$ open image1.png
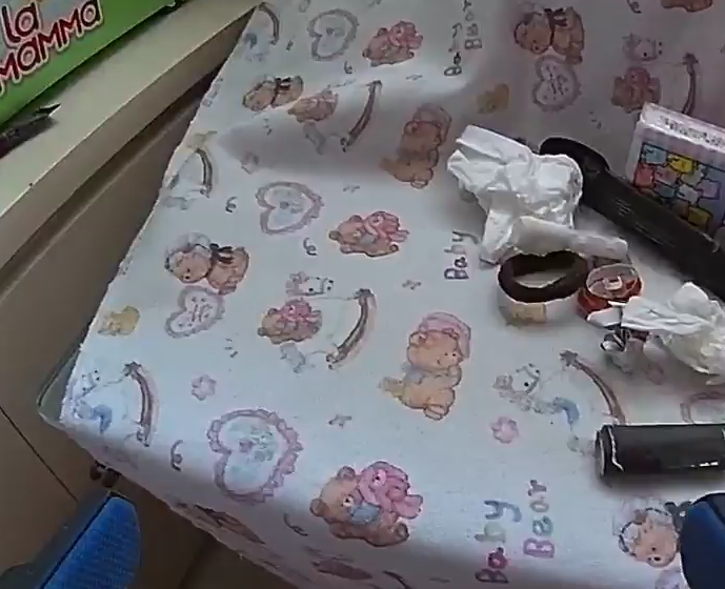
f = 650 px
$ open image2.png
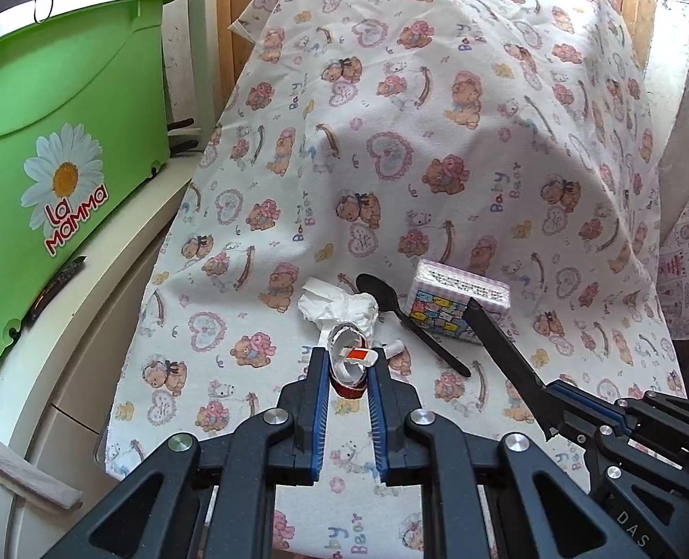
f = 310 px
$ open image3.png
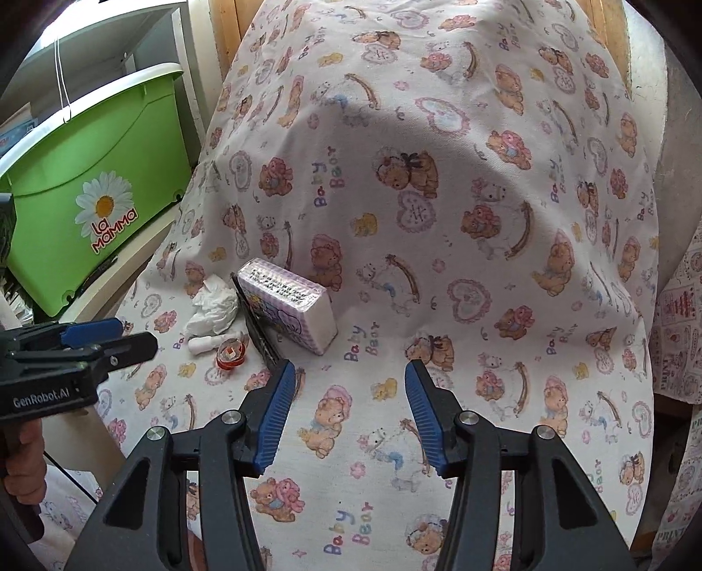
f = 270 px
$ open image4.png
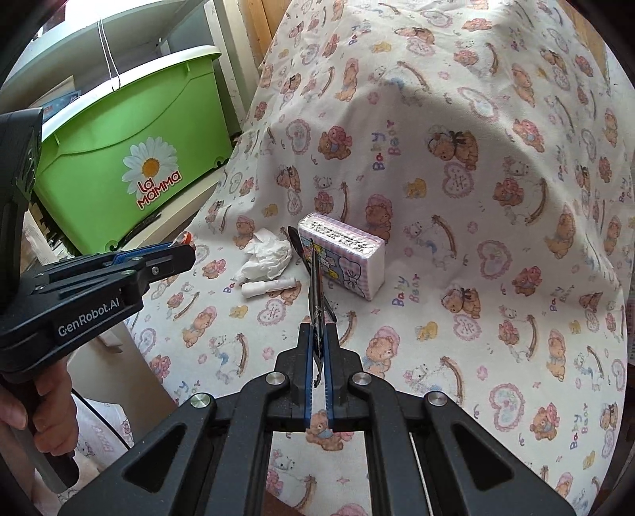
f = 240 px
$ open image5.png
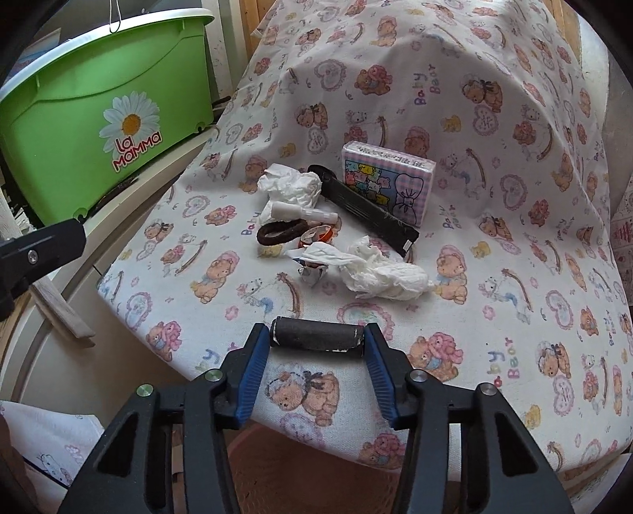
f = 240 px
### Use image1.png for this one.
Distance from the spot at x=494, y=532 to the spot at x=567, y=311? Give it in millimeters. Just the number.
101

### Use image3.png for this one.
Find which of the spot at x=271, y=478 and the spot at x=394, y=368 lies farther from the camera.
spot at x=394, y=368

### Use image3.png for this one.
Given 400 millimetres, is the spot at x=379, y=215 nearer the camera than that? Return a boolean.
True

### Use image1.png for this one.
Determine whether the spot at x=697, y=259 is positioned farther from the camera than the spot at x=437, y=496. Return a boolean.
True

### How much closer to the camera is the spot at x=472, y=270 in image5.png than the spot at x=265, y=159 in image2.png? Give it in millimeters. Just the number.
117

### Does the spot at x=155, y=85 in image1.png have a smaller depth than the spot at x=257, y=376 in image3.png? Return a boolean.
False

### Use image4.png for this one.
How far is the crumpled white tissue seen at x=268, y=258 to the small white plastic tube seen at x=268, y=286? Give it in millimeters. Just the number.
28

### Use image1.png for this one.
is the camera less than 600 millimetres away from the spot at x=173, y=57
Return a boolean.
True

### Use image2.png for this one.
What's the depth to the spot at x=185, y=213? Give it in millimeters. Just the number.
291

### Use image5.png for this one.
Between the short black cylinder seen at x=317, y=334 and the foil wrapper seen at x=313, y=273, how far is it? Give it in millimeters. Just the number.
44

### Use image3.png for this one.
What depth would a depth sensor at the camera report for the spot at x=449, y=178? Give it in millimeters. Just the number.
133

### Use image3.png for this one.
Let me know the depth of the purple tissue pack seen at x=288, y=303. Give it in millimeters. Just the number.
166

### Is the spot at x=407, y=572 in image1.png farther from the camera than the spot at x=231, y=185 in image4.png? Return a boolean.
False

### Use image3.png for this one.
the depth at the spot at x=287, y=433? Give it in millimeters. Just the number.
157

